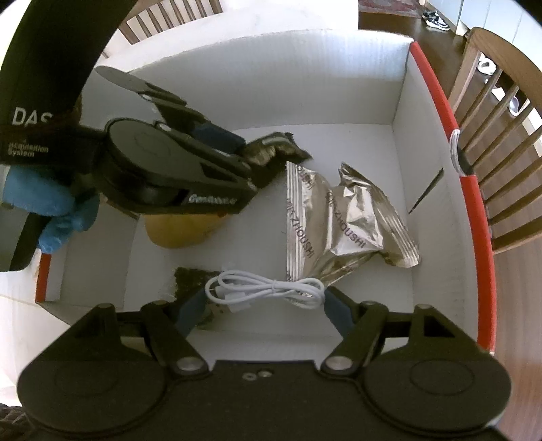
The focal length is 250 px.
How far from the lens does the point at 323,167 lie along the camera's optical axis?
0.223 m

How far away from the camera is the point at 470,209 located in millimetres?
92

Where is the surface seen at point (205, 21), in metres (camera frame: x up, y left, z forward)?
(0.434, 0.124, 0.376)

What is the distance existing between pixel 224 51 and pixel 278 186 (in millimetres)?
128

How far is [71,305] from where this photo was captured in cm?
15.4

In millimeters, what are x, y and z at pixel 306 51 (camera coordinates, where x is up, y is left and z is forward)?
(138, -32, 156)

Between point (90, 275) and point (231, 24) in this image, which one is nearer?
point (90, 275)

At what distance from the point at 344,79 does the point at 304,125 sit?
2.77 inches

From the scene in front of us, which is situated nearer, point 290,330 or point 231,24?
point 290,330

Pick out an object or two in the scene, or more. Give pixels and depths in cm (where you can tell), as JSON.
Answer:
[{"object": "coiled white cable", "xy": [268, 288]}, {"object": "box", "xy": [237, 85], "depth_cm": 19.6}, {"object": "crumpled silver packet", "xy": [342, 217], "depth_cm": 16.2}]

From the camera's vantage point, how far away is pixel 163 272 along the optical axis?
22.4 cm

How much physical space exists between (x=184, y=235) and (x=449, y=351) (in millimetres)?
189

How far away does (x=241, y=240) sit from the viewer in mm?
218

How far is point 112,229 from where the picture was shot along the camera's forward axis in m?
0.212

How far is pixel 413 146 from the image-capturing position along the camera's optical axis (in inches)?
6.50

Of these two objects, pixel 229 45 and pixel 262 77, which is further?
pixel 262 77

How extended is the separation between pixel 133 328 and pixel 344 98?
0.229 m

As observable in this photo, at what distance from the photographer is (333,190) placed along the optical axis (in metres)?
0.173
